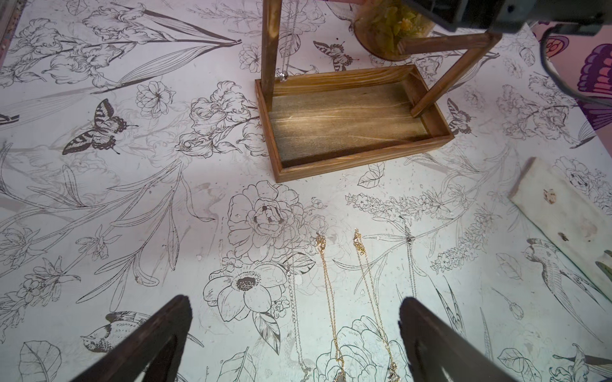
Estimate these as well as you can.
The stand seen at (347, 122) sits 37.2 cm from the camera.
Lining my fingers up with the stand seen at (347, 122) takes a sideways move of 8.9 cm right.
The gripper's vertical error to the stand seen at (347, 122), expressed in its own frame, is 1.4 cm up.
